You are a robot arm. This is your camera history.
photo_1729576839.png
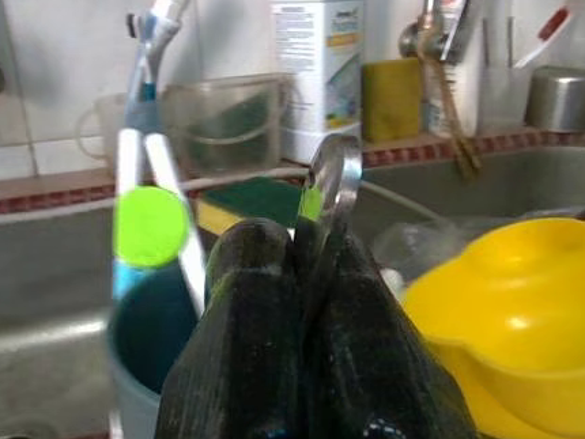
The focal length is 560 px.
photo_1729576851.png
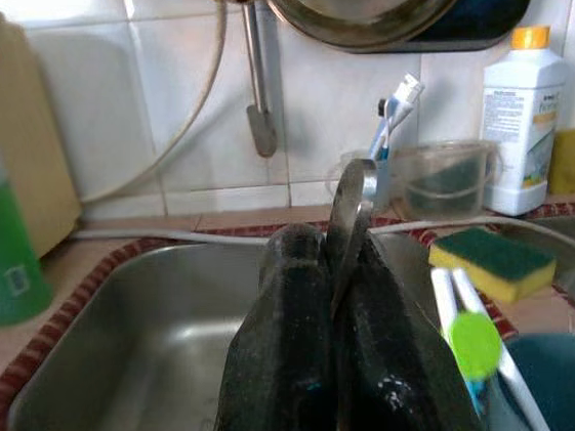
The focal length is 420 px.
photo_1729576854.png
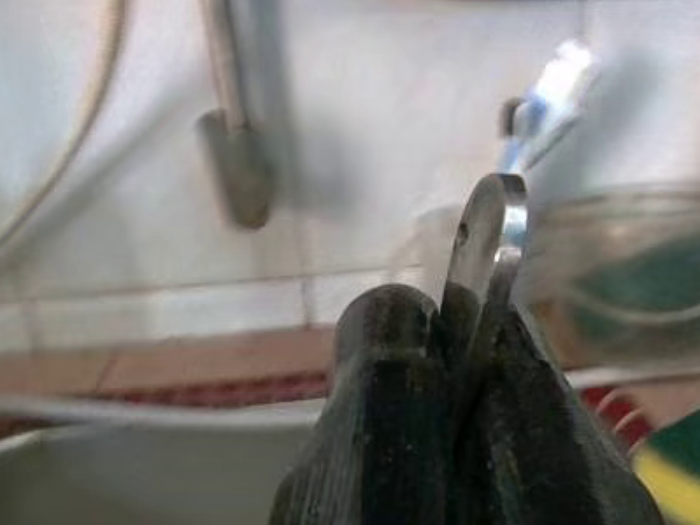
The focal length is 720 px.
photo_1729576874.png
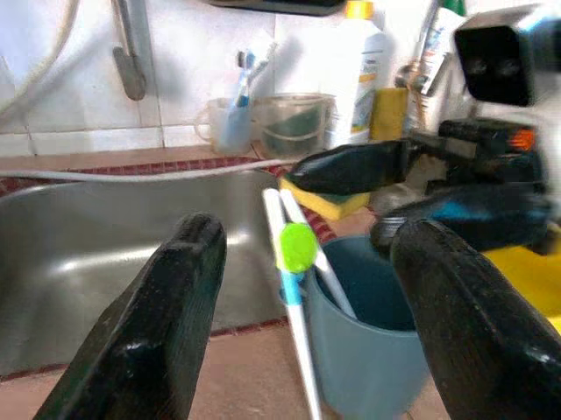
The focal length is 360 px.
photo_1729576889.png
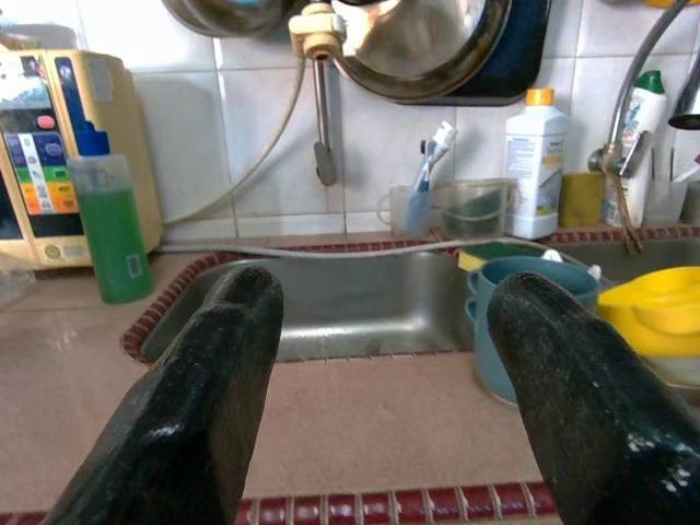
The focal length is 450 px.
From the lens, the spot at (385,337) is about seventy-three centimetres away.
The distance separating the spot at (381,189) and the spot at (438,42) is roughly twenty-four centimetres.
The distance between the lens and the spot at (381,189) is seventy-six centimetres.
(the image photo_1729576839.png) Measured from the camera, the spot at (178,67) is fifty-eight centimetres away.
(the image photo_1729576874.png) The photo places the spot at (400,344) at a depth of seventeen centimetres.
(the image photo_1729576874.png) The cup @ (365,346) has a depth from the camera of eighteen centimetres.
